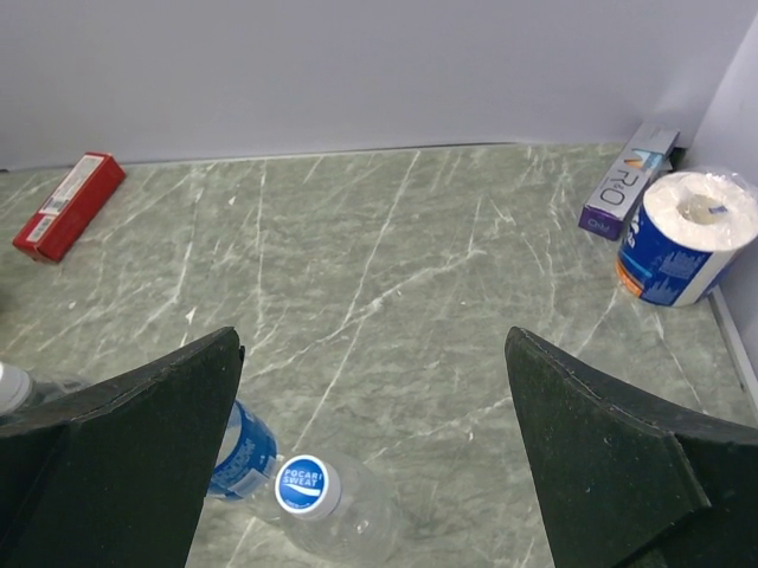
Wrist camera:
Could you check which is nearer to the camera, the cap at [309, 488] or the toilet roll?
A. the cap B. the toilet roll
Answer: A
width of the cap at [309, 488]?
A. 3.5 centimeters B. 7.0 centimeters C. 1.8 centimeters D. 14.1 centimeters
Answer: A
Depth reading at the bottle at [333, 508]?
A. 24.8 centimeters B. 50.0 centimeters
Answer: A
